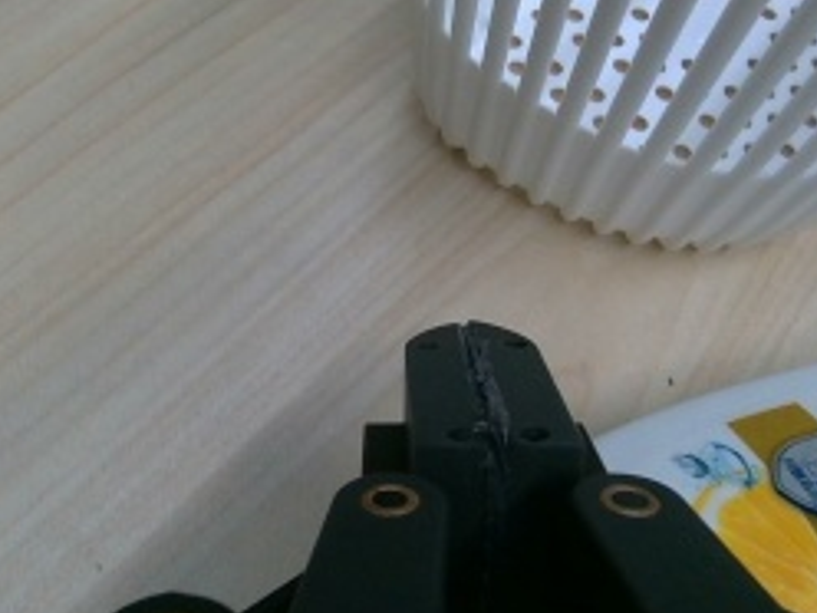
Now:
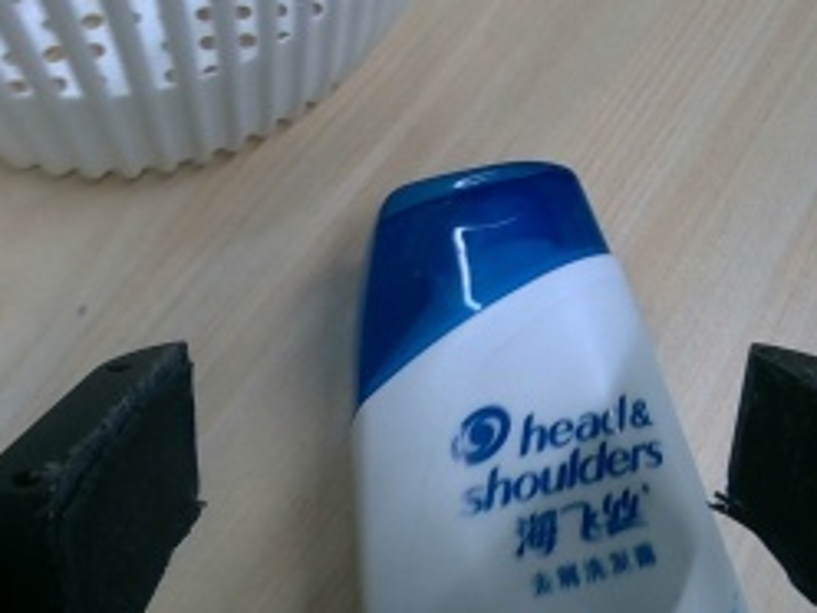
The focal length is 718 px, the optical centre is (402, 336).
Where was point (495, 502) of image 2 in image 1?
out of view
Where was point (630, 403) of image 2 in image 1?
out of view
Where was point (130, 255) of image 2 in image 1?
[704, 327]
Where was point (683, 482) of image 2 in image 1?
out of view
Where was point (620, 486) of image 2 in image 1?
out of view
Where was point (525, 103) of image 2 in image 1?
out of view
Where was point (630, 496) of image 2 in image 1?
out of view
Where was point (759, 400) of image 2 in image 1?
out of view
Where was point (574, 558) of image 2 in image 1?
out of view
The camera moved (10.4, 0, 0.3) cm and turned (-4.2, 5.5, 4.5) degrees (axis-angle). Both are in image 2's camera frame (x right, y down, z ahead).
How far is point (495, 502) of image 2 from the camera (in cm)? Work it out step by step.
In image 1: out of view, so can't triangulate
Depth by eye: about 10.7 cm
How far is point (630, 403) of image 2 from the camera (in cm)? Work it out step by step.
In image 1: out of view, so can't triangulate
Depth by eye: about 11.2 cm
